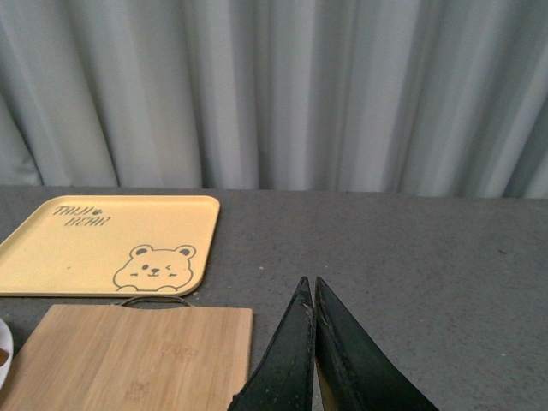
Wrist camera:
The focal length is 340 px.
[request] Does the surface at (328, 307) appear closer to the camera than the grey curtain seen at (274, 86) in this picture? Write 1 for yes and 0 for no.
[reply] 1
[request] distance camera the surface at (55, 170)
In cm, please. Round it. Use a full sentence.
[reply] Looking through the camera, the surface at (55, 170) is about 65 cm away.
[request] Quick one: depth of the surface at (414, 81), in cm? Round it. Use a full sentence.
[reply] In this image, the depth of the surface at (414, 81) is roughly 56 cm.
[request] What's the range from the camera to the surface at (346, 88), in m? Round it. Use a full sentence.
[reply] The surface at (346, 88) has a depth from the camera of 0.59 m.
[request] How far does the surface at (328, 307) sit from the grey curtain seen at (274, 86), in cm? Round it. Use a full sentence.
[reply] The segment joining the grey curtain seen at (274, 86) and the surface at (328, 307) has a length of 56 cm.
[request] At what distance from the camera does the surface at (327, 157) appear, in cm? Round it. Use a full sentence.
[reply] The camera sees the surface at (327, 157) at a depth of 65 cm.
